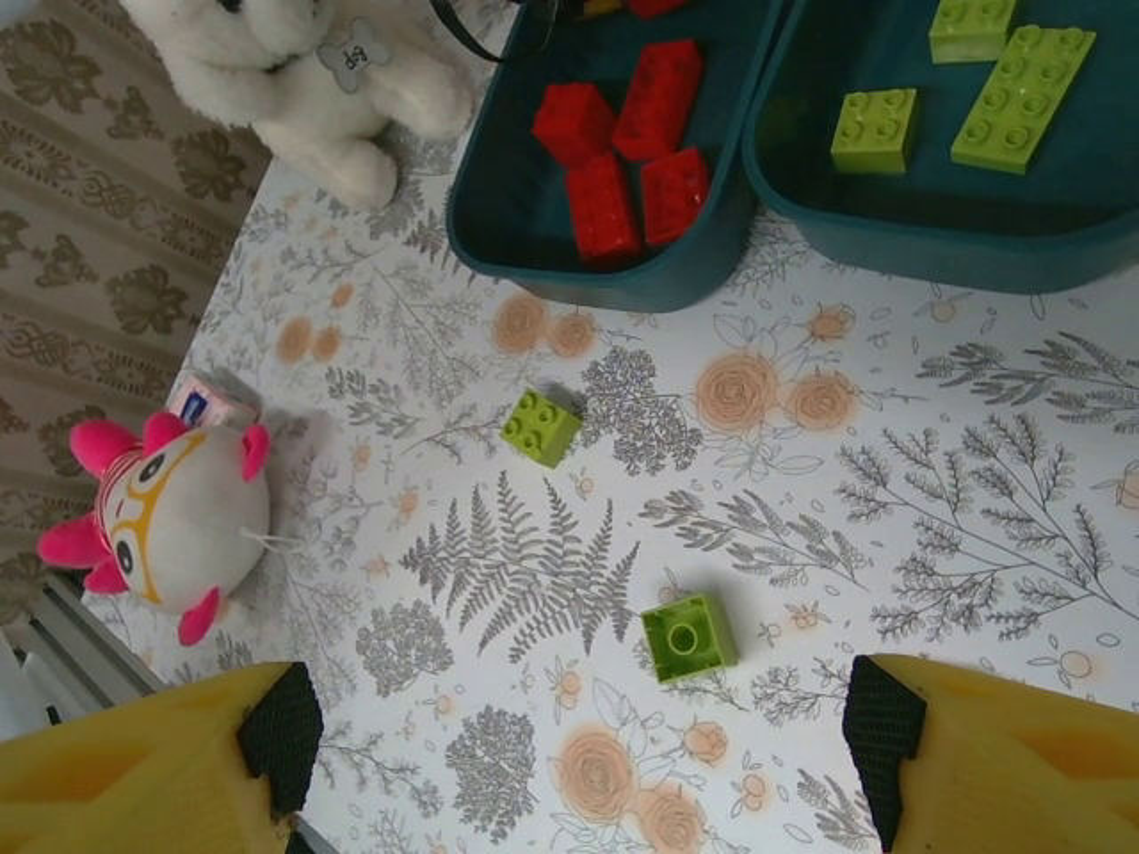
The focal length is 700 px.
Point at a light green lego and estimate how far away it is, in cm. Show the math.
Location: (1018, 102)
Edge pixels: (989, 78), (1054, 112)
Span in the image = √((1054 - 989)² + (112 - 78)²) = 73 px
Real span ≈ 3.2 cm
Distance = focal length · real span / span in the image = 700 · 3.2 / 73 = 30.7 cm
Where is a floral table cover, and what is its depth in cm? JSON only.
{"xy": [887, 463], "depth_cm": 29.8}
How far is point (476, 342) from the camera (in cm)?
44.0
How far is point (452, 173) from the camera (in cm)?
49.7
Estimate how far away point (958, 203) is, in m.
0.31
